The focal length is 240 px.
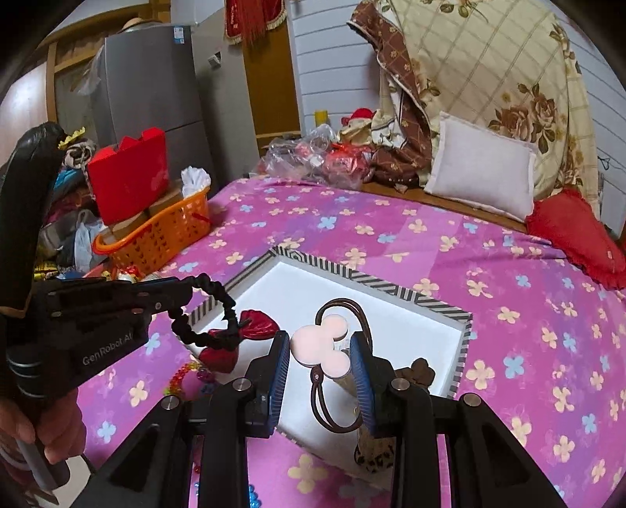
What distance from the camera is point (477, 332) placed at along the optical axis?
10.76 inches

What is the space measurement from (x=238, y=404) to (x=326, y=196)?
66.9 centimetres

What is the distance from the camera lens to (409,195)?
731mm

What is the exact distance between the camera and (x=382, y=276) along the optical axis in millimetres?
369

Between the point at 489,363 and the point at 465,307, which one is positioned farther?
the point at 465,307

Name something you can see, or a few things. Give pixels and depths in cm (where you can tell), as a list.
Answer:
- scrunchie (207, 308): 32.7 cm
- red bow (250, 324): 30.8 cm
- brown hair tie (336, 395)

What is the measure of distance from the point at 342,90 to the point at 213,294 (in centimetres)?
114.3

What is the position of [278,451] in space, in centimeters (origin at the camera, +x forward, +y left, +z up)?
(19.6, 3.7, -17.6)

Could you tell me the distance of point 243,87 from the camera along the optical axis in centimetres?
106.5

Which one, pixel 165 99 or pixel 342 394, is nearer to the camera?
pixel 342 394

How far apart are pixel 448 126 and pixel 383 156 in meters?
0.320

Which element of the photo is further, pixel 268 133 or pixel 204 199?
pixel 268 133

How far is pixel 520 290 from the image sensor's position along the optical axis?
1.032 feet

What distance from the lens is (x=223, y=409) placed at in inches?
2.44

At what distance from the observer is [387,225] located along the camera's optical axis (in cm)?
51.0

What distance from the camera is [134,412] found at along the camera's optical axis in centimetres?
22.0

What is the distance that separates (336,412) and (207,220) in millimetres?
512

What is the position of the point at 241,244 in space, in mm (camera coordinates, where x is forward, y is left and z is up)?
(509, 161, 72)
